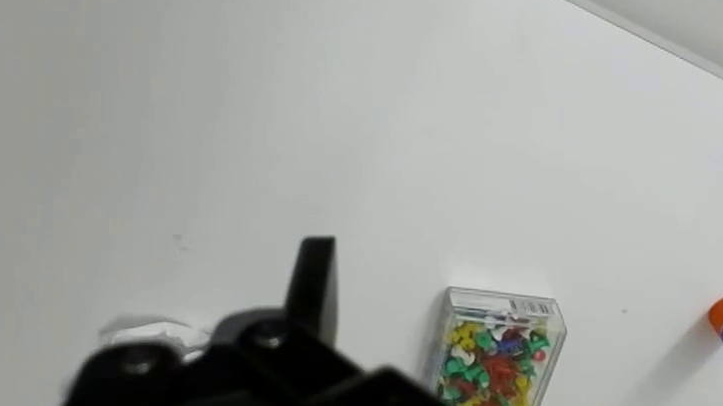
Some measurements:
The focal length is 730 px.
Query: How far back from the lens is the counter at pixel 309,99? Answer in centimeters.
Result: 36.5cm
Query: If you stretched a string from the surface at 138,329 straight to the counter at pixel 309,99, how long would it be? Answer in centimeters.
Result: 17.9cm
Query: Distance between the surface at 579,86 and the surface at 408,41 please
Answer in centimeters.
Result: 9.0cm
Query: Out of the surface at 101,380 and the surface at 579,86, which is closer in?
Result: the surface at 101,380
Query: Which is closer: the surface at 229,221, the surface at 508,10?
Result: the surface at 508,10
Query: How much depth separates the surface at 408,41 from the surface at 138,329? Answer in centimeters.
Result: 8.9cm
